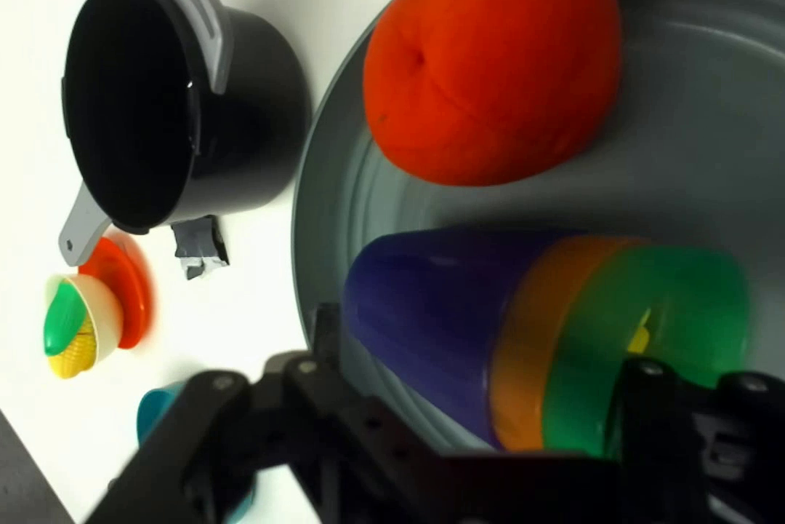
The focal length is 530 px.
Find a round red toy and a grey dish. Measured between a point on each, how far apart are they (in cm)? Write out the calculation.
Round red toy: at (489, 87), depth ≈ 14.4 cm
Grey dish: at (693, 182), depth ≈ 18.0 cm
Offset across the image ≈ 8.2 cm
Depth offset = 18.0 - 14.4 = 3.6 cm
Straight-line distance = √(offset across the image² + depth offset²) = √(8.2² + 3.6²) = 9.0 cm
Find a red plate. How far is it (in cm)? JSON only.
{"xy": [130, 284], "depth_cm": 41.8}
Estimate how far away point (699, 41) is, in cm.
16.9
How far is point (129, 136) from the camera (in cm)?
30.3
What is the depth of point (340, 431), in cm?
9.4
